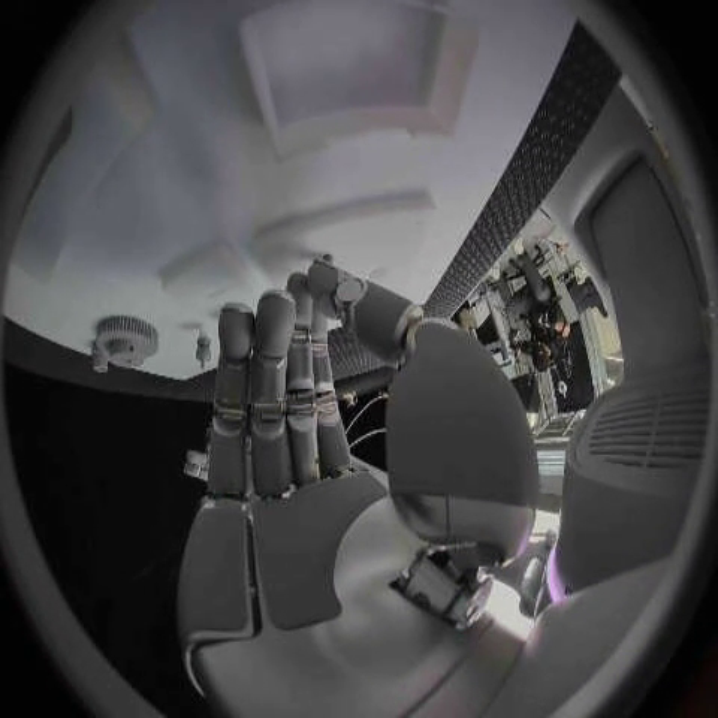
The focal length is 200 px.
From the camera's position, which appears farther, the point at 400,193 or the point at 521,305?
the point at 521,305

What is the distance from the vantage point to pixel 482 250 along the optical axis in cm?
17.9

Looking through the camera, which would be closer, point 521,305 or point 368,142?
point 368,142

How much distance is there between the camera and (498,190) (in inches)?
4.15

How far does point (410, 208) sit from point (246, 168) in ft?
0.30

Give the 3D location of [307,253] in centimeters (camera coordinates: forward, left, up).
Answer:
(12.2, 3.0, 5.5)

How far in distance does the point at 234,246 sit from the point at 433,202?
12.5 cm

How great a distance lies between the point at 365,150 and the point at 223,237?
83 millimetres

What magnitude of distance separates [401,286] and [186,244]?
0.615ft

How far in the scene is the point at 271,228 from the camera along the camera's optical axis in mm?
98

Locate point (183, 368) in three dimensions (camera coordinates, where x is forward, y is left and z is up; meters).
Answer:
(0.219, 0.238, -0.012)

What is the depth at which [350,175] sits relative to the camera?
83mm

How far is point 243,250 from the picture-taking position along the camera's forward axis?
0.341 ft

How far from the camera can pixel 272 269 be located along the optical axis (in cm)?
12.7

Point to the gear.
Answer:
(123, 340)

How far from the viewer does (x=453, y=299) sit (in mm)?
293

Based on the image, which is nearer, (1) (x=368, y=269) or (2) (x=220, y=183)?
(2) (x=220, y=183)

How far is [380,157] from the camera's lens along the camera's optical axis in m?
0.08
